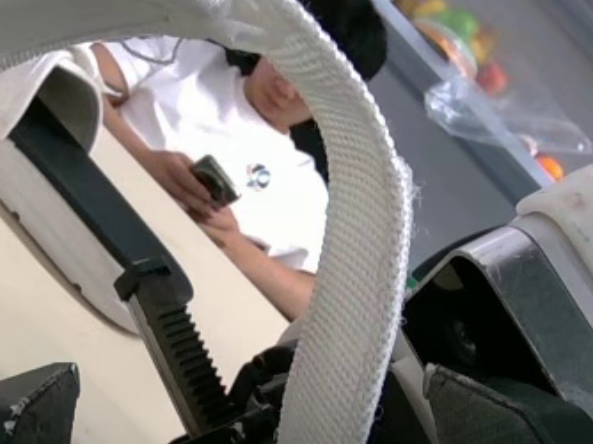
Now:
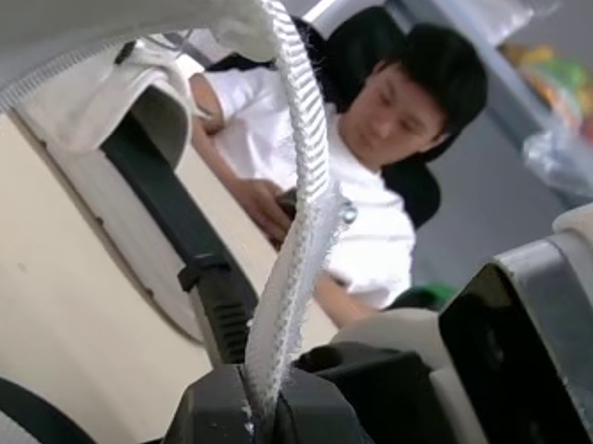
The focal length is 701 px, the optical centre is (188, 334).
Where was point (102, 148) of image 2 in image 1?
[10, 137]
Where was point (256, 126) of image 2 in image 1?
[161, 95]
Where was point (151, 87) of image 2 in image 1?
[58, 69]
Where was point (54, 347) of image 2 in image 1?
out of view
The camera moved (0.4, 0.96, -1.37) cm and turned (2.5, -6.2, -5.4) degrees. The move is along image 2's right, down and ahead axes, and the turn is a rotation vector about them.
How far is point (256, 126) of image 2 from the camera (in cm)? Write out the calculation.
In image 1: (161, 95)
Lens distortion: small
Corrected for the turn = (161, 95) rotated by (-2.5, 6.2, 5.4) degrees = (258, 130)
Shift in y = 130 − 126 = 4 px, too small to triangulate
Depth ≈ 113.8 cm
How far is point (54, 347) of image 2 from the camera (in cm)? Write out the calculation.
In image 1: out of view, so can't triangulate
Depth ≈ 25.2 cm
